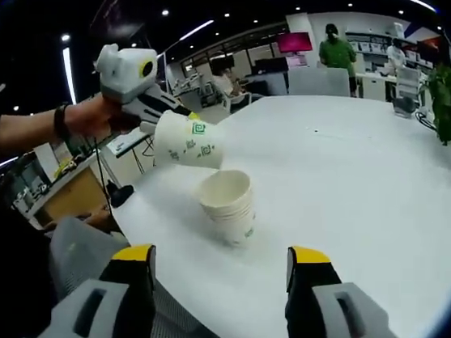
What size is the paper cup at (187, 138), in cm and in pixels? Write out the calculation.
True size ~ 8.2 cm
Edge pixels: (155, 137), (223, 141)
Apparent size = sqrt((223 - 155)**2 + (141 - 137)**2) = 68 px
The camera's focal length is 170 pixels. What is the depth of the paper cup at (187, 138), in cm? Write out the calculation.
Distance = focal length * true size / apparent size = 170 * 8.2 / 68 = 20.5 cm
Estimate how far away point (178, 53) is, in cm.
480.8
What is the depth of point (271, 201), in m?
0.328
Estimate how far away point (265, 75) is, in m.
3.570
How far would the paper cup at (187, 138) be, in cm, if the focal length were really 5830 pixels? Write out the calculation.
Distance = focal length * true size / apparent size = 5830 * 8.2 / 68 = 703.0 cm
